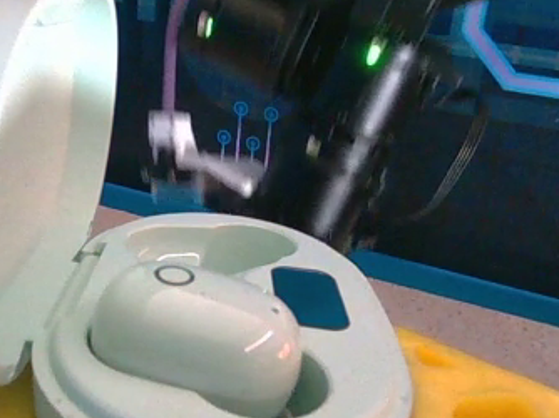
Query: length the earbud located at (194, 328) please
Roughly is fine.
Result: Around 0.02 m
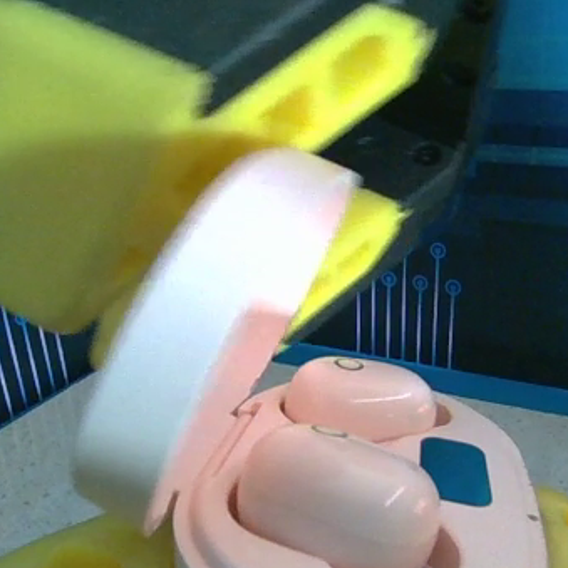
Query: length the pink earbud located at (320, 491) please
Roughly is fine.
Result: Around 0.02 m
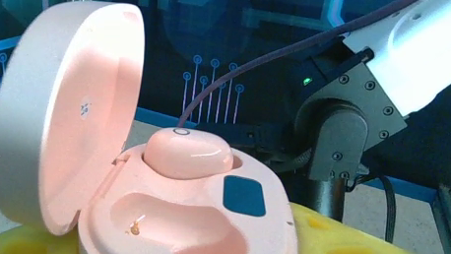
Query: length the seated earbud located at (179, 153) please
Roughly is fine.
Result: Around 0.02 m
